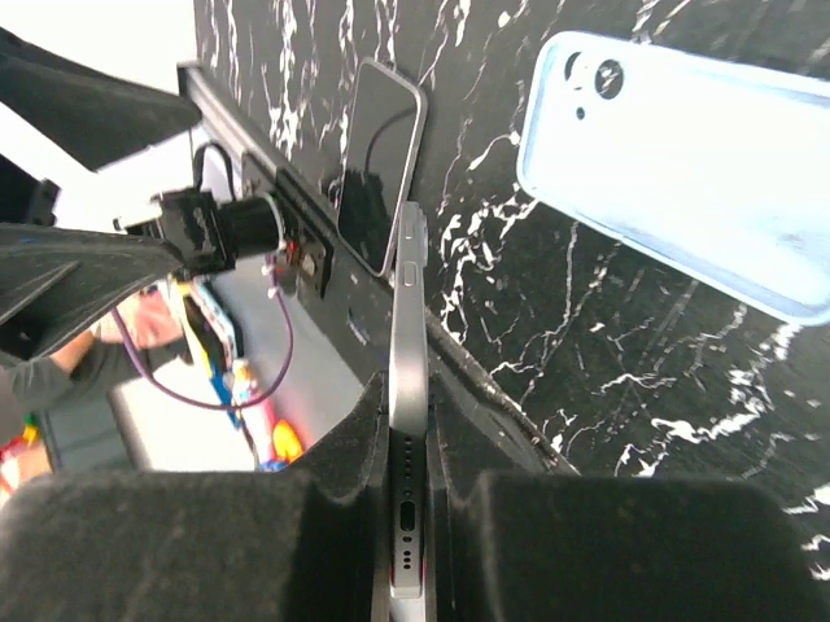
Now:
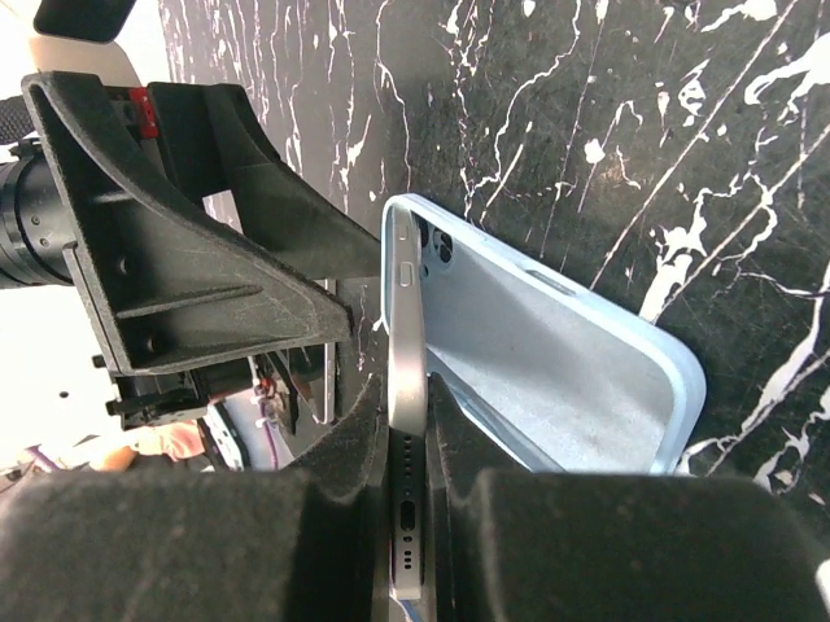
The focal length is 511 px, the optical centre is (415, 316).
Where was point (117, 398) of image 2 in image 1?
hidden
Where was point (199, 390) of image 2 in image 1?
[227, 251]
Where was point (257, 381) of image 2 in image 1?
[283, 244]
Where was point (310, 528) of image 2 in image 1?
on the gripper
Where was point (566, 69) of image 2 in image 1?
out of view
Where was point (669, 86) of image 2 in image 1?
out of view
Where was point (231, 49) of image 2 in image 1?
out of view
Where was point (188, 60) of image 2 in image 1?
out of view
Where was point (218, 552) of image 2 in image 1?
on the gripper
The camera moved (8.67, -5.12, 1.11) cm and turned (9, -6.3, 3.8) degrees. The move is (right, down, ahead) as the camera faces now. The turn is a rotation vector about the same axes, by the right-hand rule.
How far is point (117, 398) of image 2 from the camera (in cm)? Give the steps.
Same point in image 1: hidden, so can't triangulate
Estimated depth ≈ 45.1 cm
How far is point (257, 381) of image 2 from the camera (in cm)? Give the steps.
Same point in image 1: (283, 244)
Lens distortion: small
Corrected for the turn = (283, 244) rotated by (-9, 6.3, -3.8) degrees = (341, 332)
Shift in x = 341 - 257 = 84 px
Pixels from centre = 341 - 415 = -74 px
Depth = (focal length × move right - pixels from centre × move ahead) / shift = (511 × 8.67 - (-74) × 1.11) / 84 = (4430.37 - (-82.14)) / 84 = 4512.51 / 84 = 53.7 cm
